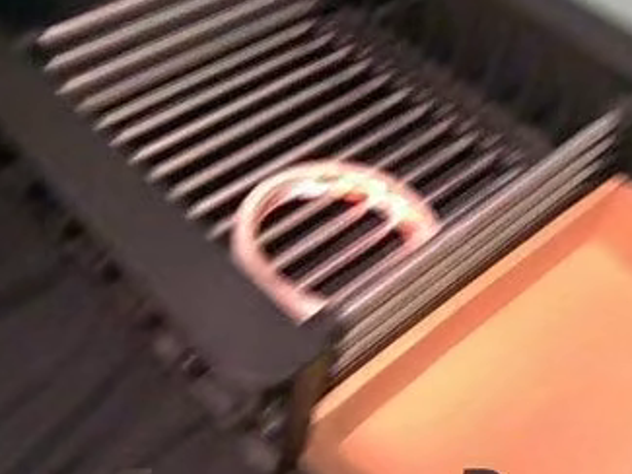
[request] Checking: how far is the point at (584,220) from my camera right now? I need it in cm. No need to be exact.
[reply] Maybe 36 centimetres.
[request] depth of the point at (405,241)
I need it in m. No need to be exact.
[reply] The point at (405,241) sits about 0.38 metres away.
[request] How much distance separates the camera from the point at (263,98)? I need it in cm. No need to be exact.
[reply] Its depth is about 43 centimetres.
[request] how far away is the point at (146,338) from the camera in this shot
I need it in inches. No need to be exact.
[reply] Depth: 13 inches.
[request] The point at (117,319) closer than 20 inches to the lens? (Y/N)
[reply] Y.
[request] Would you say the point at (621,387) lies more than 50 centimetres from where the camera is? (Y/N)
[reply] N.
